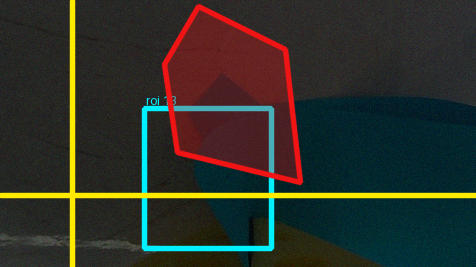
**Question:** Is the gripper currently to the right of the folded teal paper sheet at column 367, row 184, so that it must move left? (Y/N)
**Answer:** N.

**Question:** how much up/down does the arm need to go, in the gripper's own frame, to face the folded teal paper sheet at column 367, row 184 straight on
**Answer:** Up 1.5 cm.

